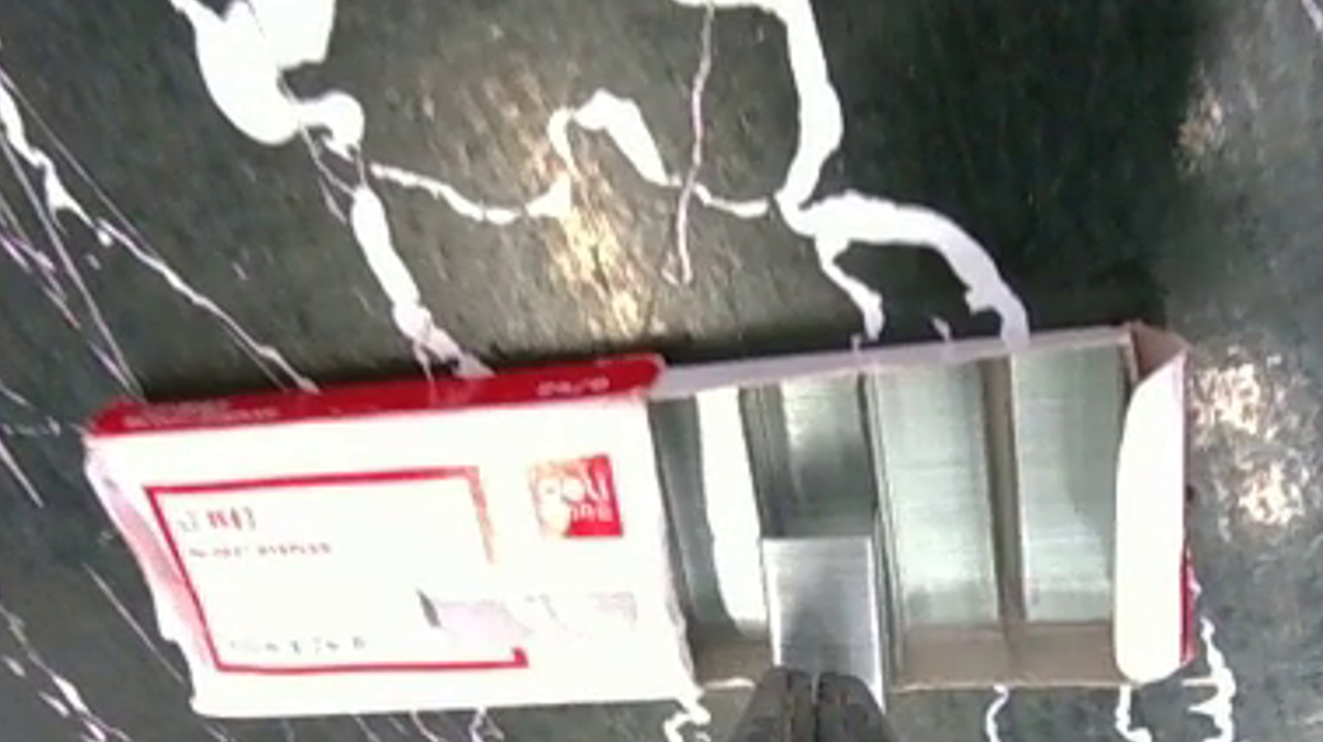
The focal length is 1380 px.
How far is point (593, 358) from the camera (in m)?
0.156
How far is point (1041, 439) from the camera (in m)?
0.147
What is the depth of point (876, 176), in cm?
14.3
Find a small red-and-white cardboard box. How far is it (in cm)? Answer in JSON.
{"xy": [428, 540], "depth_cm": 15.7}
